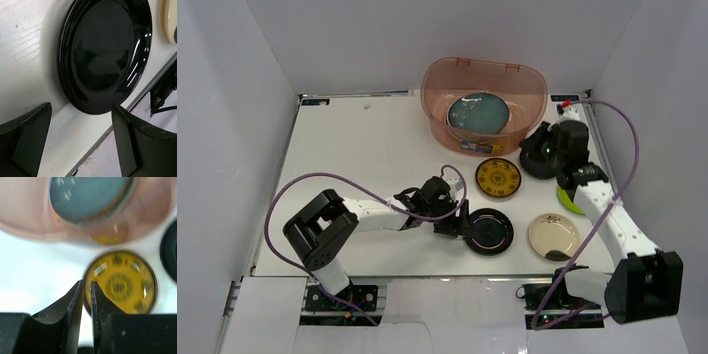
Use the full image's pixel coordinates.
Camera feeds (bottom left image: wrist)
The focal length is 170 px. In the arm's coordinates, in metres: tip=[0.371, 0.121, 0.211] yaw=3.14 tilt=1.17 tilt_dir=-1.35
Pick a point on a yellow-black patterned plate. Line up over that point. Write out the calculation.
Yellow-black patterned plate: at (122, 283)
Spot straight below the gripper: (138, 296)
Offset right in the picture ≈ -0.030 m
Offset up in the picture ≈ 0.025 m
Picture right, in the arm's axes = (cos(yaw), sin(yaw)) = (cos(3.14), sin(3.14)) = (-1.000, 0.002)
Picture up, in the arm's axes = (-sin(yaw), cos(yaw)) = (-0.002, -1.000)
Move = offset right × picture right + offset up × picture up = -0.030 × (-1.000, 0.002) + 0.025 × (-0.002, -1.000) = (0.030, -0.025) m
Goal = tip + move = (0.371, 0.121) + (0.030, -0.025) = (0.401, 0.096) m
Length of the move = √(0.030² + (-0.025)²) = 0.039 m
Lined up already (within 0.02 m)? 0.039 ≥ 0.02, so no
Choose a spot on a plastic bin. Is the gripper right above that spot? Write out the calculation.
Plastic bin: at (15, 220)
Spot straight below the gripper: (138, 296)
Offset right in the picture ≈ -0.193 m
Offset up in the picture ≈ 0.139 m
Picture right, in the arm's axes = (cos(yaw), sin(yaw)) = (cos(3.14), sin(3.14)) = (-1.000, 0.002)
Picture up, in the arm's axes = (-sin(yaw), cos(yaw)) = (-0.002, -1.000)
Move = offset right × picture right + offset up × picture up = -0.193 × (-1.000, 0.002) + 0.139 × (-0.002, -1.000) = (0.193, -0.139) m
Goal = tip + move = (0.371, 0.121) + (0.193, -0.139) = (0.564, -0.018) m
Length of the move = √(0.193² + (-0.139)²) = 0.238 m
Lined up (within 0.02 m)? 0.238 ≥ 0.02, so no
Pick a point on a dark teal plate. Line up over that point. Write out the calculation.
Dark teal plate: at (92, 187)
Spot straight below the gripper: (138, 296)
Offset right in the picture ≈ -0.067 m
Offset up in the picture ≈ 0.211 m
Picture right, in the arm's axes = (cos(yaw), sin(yaw)) = (cos(3.14), sin(3.14)) = (-1.000, 0.002)
Picture up, in the arm's axes = (-sin(yaw), cos(yaw)) = (-0.002, -1.000)
Move = offset right × picture right + offset up × picture up = -0.067 × (-1.000, 0.002) + 0.211 × (-0.002, -1.000) = (0.067, -0.211) m
Goal = tip + move = (0.371, 0.121) + (0.067, -0.211) = (0.438, -0.090) m
Length of the move = √(0.067² + (-0.211)²) = 0.221 m
Lined up already (within 0.02 m)? 0.221 ≥ 0.02, so no
